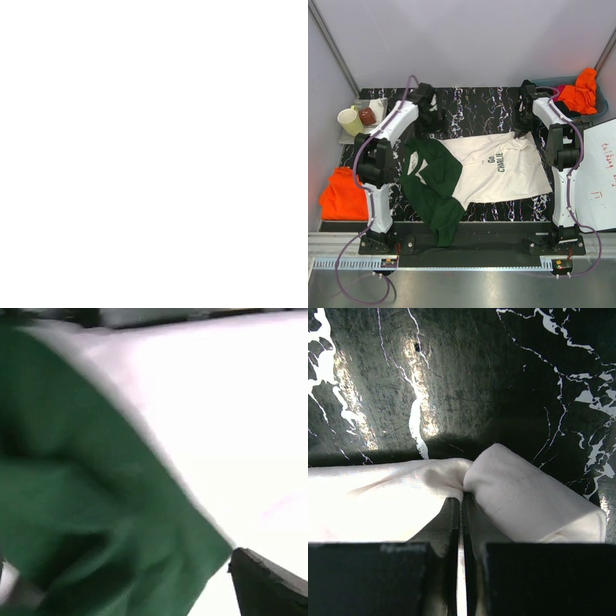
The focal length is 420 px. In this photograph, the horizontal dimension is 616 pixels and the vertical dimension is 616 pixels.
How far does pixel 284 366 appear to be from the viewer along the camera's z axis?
0.24 metres

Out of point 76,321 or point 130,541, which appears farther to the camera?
point 130,541

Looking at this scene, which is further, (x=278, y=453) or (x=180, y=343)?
(x=278, y=453)

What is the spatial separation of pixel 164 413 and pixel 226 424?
0.131 ft

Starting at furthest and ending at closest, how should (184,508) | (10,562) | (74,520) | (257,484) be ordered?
1. (257,484)
2. (184,508)
3. (10,562)
4. (74,520)

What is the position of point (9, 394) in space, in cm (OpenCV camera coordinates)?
(-6.1, -2.8, 17.4)

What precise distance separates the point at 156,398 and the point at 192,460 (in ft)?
0.16

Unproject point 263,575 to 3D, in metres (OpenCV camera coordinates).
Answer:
(0.031, 0.032, 0.117)

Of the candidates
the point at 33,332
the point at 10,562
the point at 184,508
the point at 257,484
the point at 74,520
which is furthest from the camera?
the point at 257,484

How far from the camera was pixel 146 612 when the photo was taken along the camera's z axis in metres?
0.28

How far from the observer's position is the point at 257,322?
219mm

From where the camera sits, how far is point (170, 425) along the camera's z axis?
234 mm

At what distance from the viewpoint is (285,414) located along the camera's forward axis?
0.25m

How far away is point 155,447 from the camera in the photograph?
0.743 feet

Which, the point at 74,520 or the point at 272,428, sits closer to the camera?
the point at 74,520

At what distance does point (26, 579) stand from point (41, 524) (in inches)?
1.75

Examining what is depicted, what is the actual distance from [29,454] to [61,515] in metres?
0.03

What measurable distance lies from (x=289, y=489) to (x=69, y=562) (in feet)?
0.50

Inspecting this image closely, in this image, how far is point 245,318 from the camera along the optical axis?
0.712 feet

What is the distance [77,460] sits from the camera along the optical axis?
19.6 centimetres

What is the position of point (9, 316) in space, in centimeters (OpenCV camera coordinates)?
(-6.3, -6.3, 18.0)

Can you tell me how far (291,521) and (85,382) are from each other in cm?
18.4

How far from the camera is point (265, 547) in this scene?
30.3 centimetres
